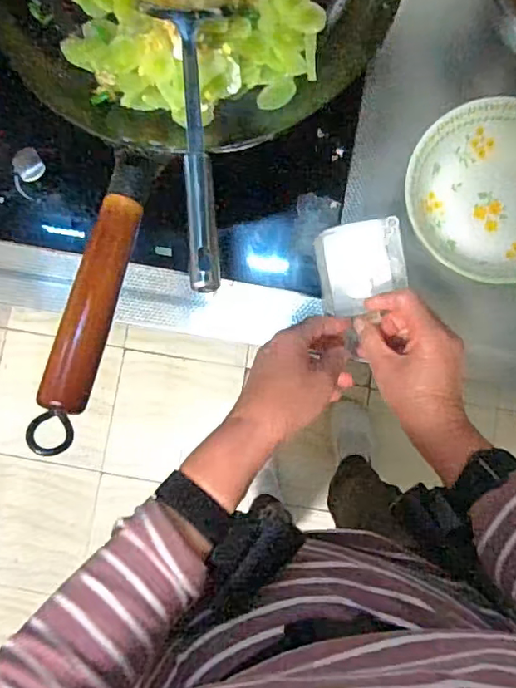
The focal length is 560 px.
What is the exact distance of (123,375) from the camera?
136.8cm

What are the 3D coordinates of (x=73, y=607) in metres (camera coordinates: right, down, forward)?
(-0.106, 0.151, 0.332)

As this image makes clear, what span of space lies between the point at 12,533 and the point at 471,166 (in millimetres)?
1337

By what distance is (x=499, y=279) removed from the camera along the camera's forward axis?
0.505m

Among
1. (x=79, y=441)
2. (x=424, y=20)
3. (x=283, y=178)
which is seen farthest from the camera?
(x=79, y=441)

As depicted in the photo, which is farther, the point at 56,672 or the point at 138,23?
the point at 138,23

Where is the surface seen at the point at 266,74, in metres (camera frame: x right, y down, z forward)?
(0.008, -0.244, 0.496)

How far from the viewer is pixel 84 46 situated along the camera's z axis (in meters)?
0.497

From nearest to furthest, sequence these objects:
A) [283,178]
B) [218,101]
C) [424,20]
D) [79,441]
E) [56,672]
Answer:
[56,672]
[218,101]
[283,178]
[424,20]
[79,441]

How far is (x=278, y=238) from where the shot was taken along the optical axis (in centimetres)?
56.3

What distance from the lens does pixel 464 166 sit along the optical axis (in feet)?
1.799

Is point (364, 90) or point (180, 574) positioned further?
point (364, 90)

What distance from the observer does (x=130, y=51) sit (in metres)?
0.500

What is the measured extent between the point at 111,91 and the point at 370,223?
0.265 m

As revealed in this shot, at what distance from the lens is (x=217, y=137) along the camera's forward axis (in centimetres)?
50.0

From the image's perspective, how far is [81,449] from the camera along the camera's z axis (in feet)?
4.438

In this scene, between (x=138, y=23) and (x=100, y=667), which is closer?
(x=100, y=667)

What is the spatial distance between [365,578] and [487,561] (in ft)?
0.287

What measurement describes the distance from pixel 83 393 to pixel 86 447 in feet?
3.440

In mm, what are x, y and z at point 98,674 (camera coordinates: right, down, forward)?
(-87, 180, 317)

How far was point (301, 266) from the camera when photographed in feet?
1.858

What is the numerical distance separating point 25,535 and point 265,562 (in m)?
1.218

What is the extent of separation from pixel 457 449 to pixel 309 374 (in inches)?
5.09
